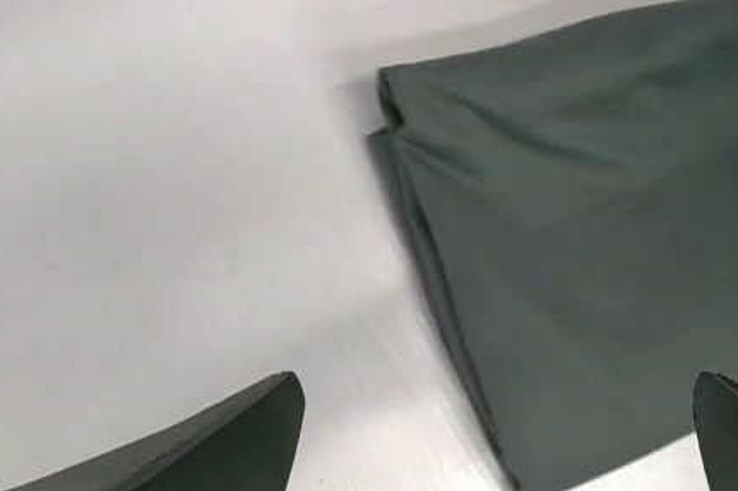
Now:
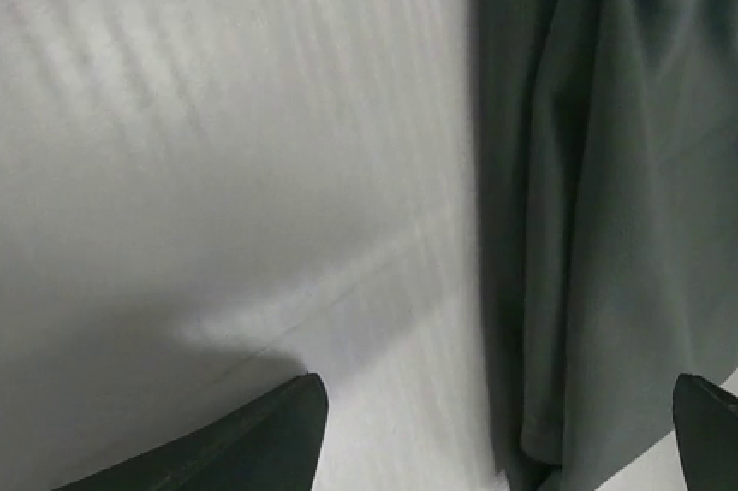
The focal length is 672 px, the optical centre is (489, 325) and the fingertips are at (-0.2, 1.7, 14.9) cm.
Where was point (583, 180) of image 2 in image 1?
[440, 257]
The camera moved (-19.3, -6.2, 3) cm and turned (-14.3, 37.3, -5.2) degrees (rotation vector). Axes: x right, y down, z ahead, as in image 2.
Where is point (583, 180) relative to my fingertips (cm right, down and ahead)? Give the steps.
Same point in image 1: (440, 257)
Lens distortion: small
Without the rotation = (440, 257) rotated by (14.3, -37.3, 5.2) degrees = (-113, -16)
Shift in x = -113 - 583 = -696 px
Pixels from centre = -113 - 489 = -602 px
Depth = (focal length * move right - pixels from centre * move ahead) / shift = (672 * (-19.3) - (-602) * 3) / (-696) = (-12969.6 - (-1806)) / (-696) = -11163.6 / (-696) = 16.0 cm
Right of the camera = (x - centre x) * depth / focal length = (583 - 489) * 16.0 / 672 = 2.2 cm
Down from the camera = (y - centre y) * depth / focal length = (180 - 325) * 16.0 / 672 = -3.5 cm
From the fingertips = (right, down, depth) - fingertips = (2.2, -3.5, 16.0) - (-0.2, 1.7, 14.9) = (2.4, -5.2, 1.1) cm
Is that point where the fingertips would close? no
